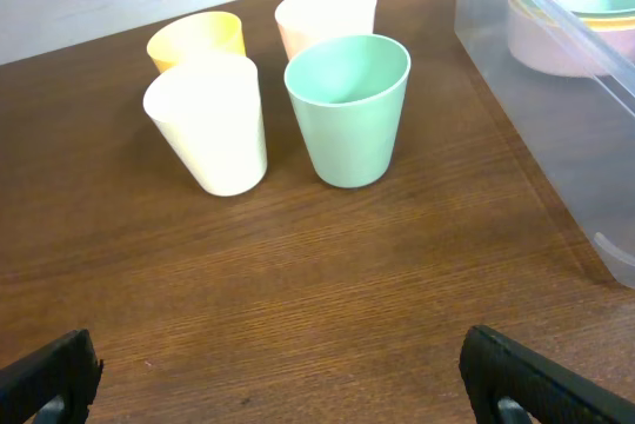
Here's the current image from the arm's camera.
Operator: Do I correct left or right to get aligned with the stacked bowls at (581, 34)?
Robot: right
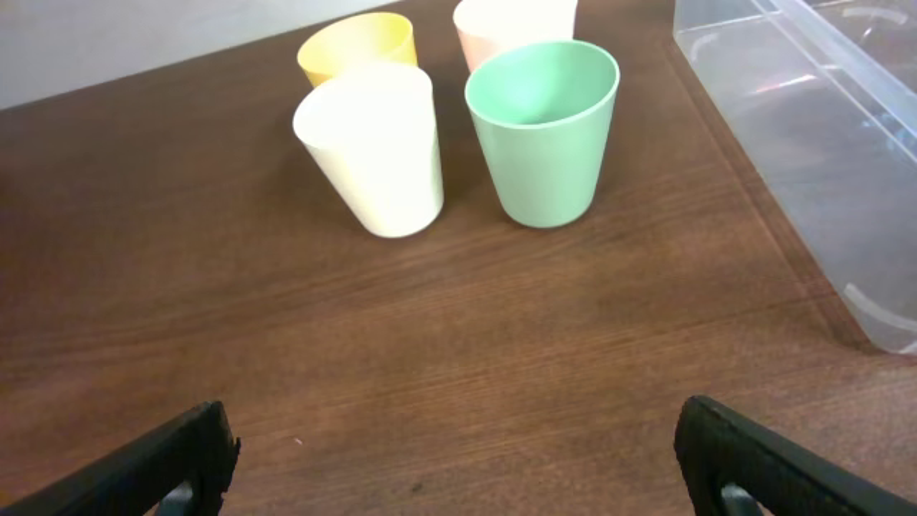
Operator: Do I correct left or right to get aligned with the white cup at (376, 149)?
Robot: left
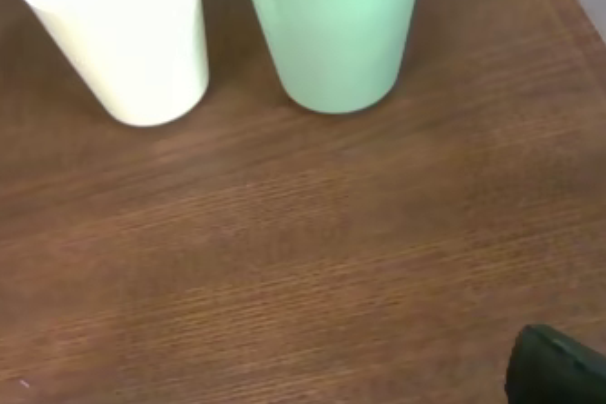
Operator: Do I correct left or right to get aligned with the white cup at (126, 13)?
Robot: left
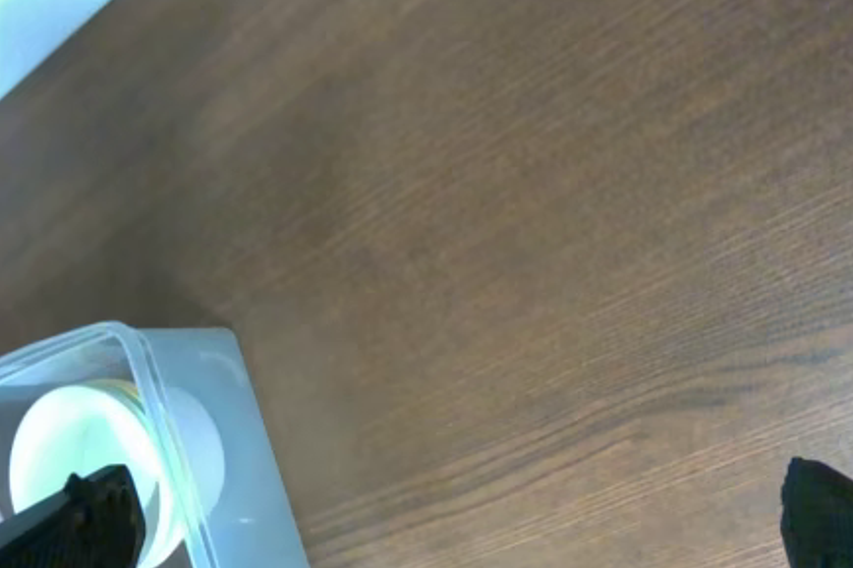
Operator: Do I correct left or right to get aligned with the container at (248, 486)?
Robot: left
